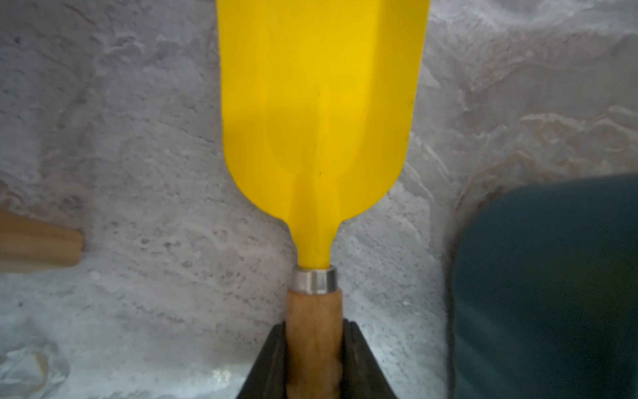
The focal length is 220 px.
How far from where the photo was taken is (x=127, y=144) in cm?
8.0

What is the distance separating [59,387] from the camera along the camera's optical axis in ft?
0.255

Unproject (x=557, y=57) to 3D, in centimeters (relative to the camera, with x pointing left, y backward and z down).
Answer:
(-11.8, -11.5, -6.6)

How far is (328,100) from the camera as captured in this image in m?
0.083

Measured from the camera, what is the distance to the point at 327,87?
8.3cm

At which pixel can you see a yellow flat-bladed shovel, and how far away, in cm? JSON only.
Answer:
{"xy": [318, 120], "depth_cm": 8.3}

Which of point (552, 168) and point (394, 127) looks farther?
point (552, 168)

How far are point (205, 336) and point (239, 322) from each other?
14 millimetres

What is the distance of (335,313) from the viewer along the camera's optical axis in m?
0.077

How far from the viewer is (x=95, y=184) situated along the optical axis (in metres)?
0.078

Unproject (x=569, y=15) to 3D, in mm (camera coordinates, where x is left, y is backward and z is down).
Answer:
(-124, -116, -85)

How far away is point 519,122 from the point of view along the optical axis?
11.3cm

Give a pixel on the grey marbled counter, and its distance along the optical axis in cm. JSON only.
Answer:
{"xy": [137, 172], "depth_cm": 8.1}

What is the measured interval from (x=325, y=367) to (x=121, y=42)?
4.97 inches

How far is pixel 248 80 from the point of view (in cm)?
7.7

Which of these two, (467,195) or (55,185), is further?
(467,195)

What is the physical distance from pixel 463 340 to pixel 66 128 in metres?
0.172

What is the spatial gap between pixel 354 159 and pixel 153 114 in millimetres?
76
